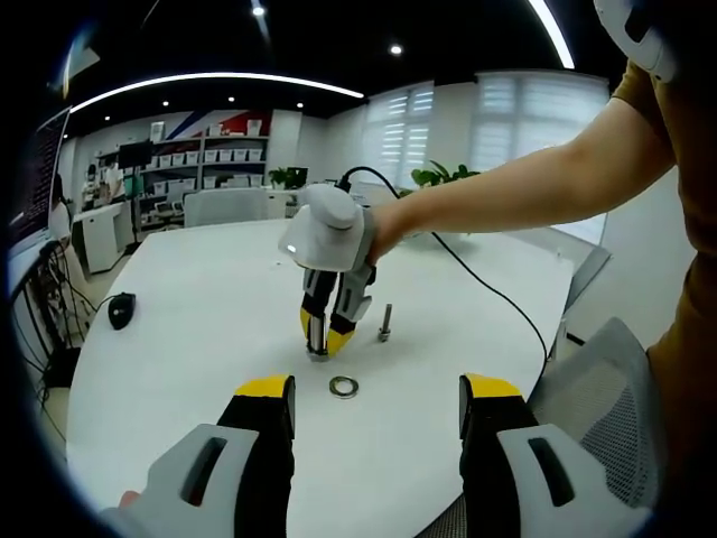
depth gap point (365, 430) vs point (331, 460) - 3.8 centimetres.
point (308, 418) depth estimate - 21.1 centimetres.
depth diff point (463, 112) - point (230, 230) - 143.9 centimetres.
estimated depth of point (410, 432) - 21.0 centimetres.
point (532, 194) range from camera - 19.8 centimetres.
